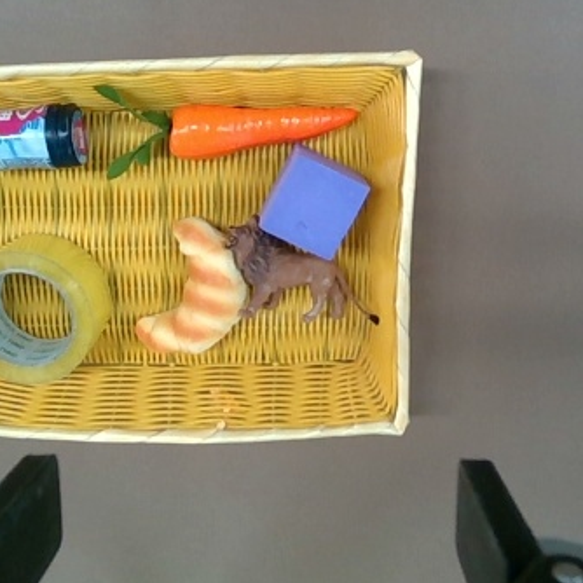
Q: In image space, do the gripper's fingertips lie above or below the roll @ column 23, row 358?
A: In the picture, the gripper's fingertips are below the roll @ column 23, row 358.
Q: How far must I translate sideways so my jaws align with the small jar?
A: For the small jar: 18.7 centimetres left.
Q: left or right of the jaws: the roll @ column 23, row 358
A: Left.
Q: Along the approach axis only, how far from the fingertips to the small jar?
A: Looks like 33.8 centimetres.
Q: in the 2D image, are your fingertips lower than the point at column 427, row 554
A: No.
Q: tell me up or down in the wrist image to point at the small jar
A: Shift up.
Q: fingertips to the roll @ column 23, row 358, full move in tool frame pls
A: You'd move 21.7 centimetres left, 8.8 centimetres down and 37.4 centimetres forward.
